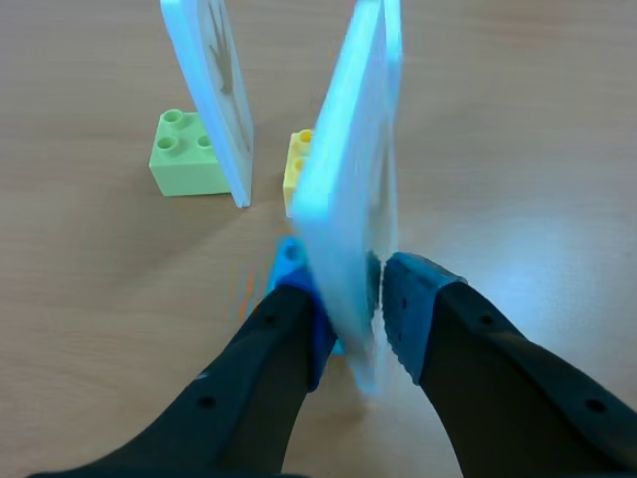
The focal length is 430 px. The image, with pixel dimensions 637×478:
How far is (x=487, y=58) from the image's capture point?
250mm

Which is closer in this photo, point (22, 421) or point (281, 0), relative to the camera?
point (22, 421)

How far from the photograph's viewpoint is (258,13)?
0.273m

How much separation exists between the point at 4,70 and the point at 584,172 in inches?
11.89

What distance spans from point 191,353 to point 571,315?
0.140m

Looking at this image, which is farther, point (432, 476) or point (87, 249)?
point (87, 249)

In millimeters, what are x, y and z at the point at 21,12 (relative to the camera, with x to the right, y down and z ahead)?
(-180, -137, 270)

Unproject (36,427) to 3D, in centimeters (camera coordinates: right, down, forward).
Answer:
(-8.9, 6.0, 13.6)

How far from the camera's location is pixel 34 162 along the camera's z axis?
0.656 ft

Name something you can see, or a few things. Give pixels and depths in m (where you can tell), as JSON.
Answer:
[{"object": "card", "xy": [350, 218]}, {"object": "green brick", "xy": [184, 152], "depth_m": 0.175}, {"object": "yellow brick", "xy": [298, 164]}]

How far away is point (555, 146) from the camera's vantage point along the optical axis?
0.209 m

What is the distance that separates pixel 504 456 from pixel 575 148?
0.572 ft

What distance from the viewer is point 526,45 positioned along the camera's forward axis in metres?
0.258

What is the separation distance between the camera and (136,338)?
0.152 metres

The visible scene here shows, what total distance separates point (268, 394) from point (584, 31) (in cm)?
30.1

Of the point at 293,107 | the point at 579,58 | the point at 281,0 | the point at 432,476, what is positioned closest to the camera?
the point at 432,476

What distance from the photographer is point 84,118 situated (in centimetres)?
21.7

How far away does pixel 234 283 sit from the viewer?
0.541ft
